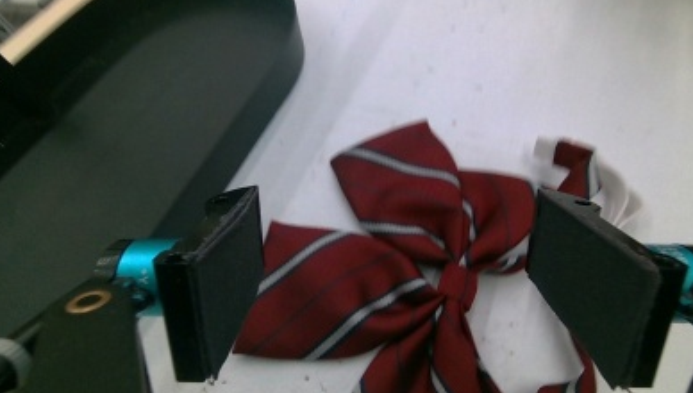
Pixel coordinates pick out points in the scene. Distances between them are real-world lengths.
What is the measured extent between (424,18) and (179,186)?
199mm

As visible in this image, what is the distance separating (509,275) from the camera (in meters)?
0.179

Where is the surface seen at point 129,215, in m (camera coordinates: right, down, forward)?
(-0.119, 0.010, 0.215)

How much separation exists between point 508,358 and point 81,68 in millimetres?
319

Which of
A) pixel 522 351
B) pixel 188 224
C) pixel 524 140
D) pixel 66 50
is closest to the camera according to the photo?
pixel 522 351

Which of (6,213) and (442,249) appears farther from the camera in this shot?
(6,213)

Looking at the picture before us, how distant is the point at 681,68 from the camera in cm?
23.0

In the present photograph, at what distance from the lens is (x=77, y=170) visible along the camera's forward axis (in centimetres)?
23.4

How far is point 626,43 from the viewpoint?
24.4 centimetres

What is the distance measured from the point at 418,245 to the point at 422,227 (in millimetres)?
10

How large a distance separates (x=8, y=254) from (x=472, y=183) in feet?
0.812

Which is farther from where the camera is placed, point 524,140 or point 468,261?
point 524,140

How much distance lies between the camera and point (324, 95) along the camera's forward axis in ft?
0.807

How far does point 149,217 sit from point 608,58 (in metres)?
0.293

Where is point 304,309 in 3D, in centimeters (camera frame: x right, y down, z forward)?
(-1.8, 5.0, 17.3)

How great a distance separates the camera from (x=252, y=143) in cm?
22.6

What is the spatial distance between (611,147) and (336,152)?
15.3 cm

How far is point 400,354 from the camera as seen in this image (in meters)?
0.160

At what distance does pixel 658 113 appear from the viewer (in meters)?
0.216

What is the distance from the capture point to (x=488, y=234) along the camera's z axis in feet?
0.576

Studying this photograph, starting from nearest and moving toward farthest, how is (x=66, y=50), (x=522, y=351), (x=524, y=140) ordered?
(x=522, y=351) < (x=524, y=140) < (x=66, y=50)

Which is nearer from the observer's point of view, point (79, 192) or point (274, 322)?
point (274, 322)

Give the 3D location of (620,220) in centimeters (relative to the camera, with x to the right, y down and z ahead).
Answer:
(13.4, 1.2, 18.4)
